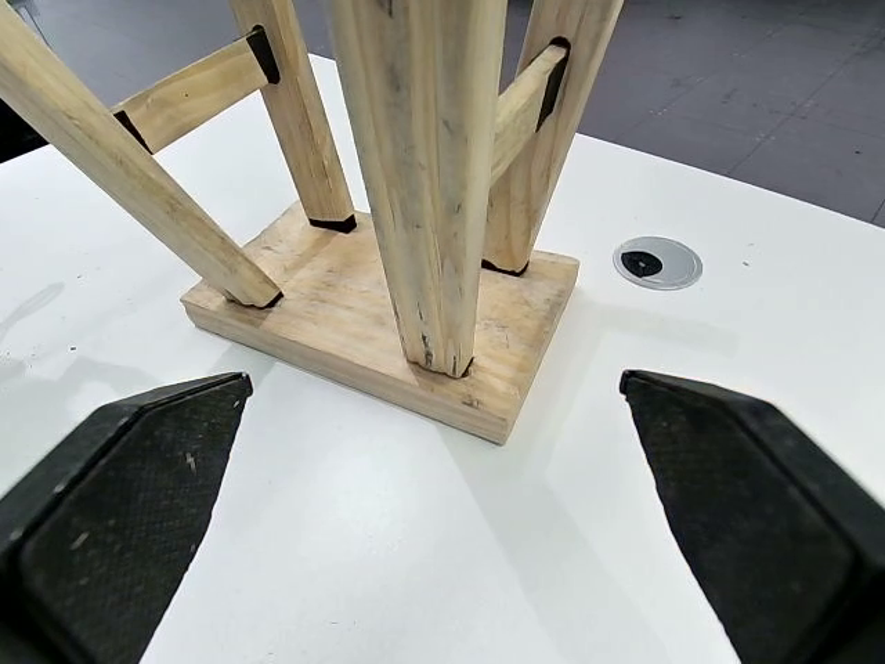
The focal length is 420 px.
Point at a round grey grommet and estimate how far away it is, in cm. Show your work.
Location: (657, 262)
Opposite edges: (616, 263), (700, 263)
Span in the image = 700 - 616 = 84 px
True span ≈ 5.8 cm
Distance = focal length · true span / span in the image = 420 · 5.8 / 84 = 29.0 cm
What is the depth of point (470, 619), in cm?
18.0
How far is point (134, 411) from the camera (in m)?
0.07
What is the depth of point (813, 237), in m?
0.31
